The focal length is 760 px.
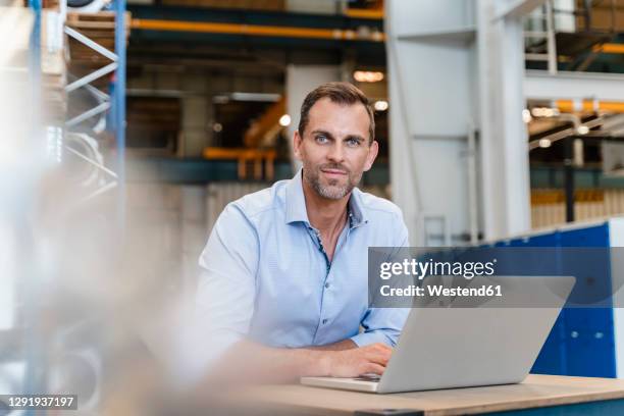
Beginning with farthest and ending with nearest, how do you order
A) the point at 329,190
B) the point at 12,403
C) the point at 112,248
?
the point at 112,248 > the point at 12,403 > the point at 329,190

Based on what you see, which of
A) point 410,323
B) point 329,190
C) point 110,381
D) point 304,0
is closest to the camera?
point 410,323

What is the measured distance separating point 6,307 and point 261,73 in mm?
12543

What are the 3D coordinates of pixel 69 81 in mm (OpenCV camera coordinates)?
(-2079, -1090, 6484)

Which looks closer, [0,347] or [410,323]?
[410,323]

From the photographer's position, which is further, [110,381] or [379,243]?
[110,381]

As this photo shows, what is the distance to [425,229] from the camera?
7.34 metres

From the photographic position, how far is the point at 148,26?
10.6 meters

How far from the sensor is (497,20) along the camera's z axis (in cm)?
686

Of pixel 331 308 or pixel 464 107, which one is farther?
pixel 464 107

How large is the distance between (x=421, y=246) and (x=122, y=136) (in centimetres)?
295

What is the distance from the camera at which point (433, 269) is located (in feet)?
8.91

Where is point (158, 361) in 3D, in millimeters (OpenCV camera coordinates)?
(-416, 416, 2047)

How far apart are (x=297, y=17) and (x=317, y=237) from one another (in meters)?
9.59

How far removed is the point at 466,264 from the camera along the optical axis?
286 centimetres

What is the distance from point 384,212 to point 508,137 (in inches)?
187

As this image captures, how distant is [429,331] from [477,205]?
236 inches

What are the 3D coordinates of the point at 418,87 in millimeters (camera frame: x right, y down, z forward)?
(1041, -1181, 7379)

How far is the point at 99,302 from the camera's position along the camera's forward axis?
6277mm

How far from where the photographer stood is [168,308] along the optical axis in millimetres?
10117

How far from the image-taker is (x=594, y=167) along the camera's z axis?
1562 cm

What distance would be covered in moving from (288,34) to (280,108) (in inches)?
187

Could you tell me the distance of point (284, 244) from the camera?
6.68 ft
